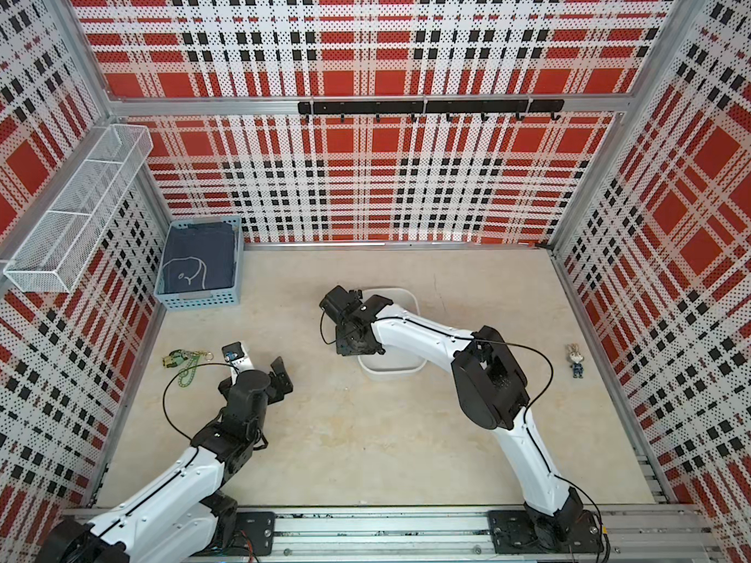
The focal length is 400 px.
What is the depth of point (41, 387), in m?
0.730
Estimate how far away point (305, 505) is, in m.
0.781
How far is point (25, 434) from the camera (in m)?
0.692
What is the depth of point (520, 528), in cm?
74.9
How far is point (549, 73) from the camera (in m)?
0.878
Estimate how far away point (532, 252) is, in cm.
127.3
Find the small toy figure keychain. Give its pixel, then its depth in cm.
(574, 357), 96.4 cm
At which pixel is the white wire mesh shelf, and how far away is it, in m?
(56, 254), 0.702 m
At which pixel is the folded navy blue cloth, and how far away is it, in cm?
(198, 258), 109.6 cm
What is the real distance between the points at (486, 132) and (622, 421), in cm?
75.1
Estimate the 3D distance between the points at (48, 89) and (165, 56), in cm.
23.0
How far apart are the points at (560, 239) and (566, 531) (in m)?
0.843
